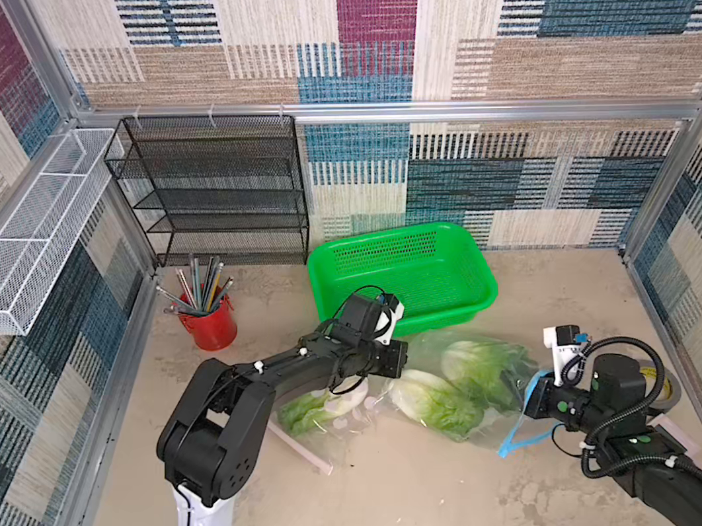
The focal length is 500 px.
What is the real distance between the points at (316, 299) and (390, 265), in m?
0.245
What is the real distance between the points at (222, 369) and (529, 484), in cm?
60.0
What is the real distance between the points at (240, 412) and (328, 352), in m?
0.200
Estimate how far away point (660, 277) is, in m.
1.150
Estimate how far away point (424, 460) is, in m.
0.907
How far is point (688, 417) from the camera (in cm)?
95.9
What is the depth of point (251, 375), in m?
0.570
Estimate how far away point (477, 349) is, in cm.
90.4
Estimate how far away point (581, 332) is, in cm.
77.0
